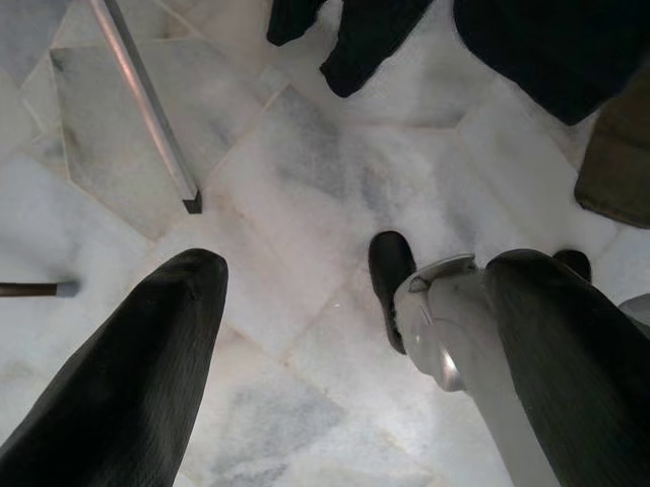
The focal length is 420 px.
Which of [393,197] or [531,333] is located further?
[393,197]

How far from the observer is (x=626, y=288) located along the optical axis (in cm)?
63.5

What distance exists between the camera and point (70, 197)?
2.068ft

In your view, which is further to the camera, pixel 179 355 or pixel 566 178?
pixel 566 178

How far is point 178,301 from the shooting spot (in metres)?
0.07

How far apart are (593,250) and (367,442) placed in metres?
0.47

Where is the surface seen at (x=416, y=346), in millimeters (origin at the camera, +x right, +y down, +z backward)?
(71, 86, -318)

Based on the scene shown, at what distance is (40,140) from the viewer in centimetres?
62.7

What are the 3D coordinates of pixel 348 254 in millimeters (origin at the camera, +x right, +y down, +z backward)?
(35, 26, -634)

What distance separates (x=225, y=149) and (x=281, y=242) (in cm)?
16.8

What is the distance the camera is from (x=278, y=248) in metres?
0.63

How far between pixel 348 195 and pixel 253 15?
1.020 feet

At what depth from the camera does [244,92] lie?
62.5 cm

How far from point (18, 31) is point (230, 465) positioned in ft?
2.46

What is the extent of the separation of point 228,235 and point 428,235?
1.023 ft

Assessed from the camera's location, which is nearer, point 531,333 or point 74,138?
point 531,333

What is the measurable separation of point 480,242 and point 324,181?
263mm

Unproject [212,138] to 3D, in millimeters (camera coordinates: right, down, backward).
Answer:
(-176, -153, -627)

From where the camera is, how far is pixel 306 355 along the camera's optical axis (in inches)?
25.09

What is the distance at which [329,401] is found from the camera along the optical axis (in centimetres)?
63.9

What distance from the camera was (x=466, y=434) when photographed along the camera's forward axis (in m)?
0.64
